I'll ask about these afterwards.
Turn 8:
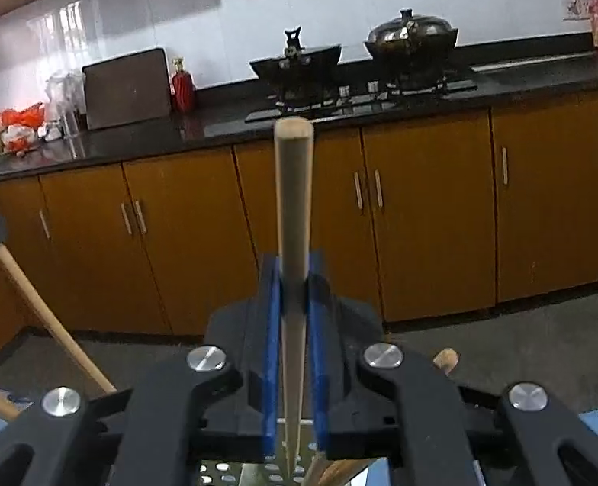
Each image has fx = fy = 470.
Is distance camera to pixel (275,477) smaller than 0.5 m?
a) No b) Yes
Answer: b)
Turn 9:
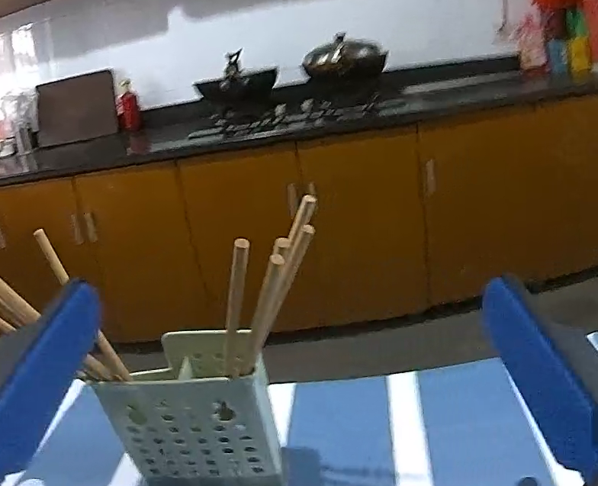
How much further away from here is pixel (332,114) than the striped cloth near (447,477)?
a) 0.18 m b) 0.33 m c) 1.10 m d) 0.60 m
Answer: c)
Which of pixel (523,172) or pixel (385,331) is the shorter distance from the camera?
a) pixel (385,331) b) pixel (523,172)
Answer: b)
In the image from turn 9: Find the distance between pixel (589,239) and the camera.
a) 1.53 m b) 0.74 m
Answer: a)
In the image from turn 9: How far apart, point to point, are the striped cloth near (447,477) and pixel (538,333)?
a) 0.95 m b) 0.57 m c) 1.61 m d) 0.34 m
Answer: d)
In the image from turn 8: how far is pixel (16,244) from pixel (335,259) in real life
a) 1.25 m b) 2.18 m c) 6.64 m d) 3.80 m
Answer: a)
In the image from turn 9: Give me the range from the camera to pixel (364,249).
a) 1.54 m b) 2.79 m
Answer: a)
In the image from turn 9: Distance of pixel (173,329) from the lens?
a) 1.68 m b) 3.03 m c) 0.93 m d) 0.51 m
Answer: a)
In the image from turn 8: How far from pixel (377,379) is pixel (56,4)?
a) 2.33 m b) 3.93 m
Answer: a)
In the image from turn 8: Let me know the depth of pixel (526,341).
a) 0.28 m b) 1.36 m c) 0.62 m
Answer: b)
